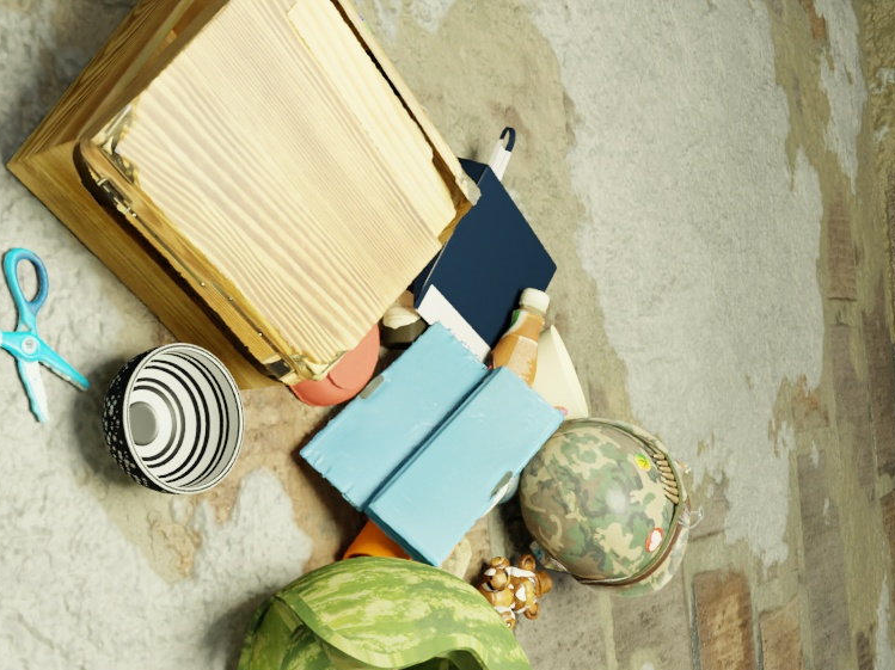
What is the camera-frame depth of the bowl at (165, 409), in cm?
88.8
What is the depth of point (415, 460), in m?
1.06
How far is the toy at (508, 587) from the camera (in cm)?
127.3
